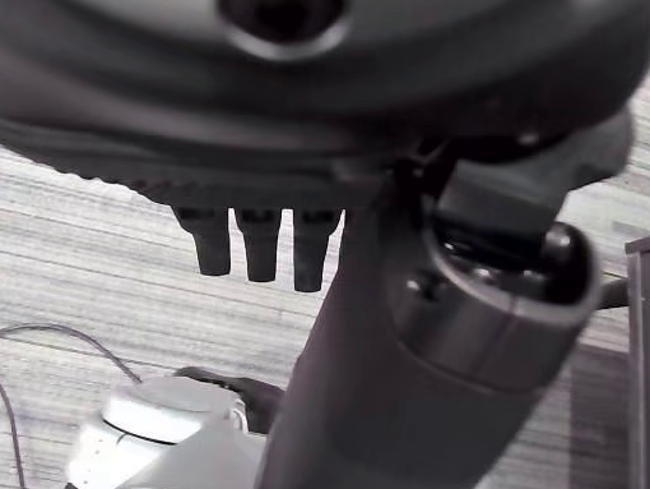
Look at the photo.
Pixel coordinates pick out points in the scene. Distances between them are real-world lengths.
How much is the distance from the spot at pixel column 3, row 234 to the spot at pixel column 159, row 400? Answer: Estimated: 554 mm.
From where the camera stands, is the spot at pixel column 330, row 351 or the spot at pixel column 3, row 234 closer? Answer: The spot at pixel column 330, row 351, by the look of it.
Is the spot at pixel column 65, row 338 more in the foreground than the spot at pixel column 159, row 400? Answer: no
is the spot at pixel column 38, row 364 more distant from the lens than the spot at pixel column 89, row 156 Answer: yes
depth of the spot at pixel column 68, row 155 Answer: The spot at pixel column 68, row 155 sits about 59 mm away.
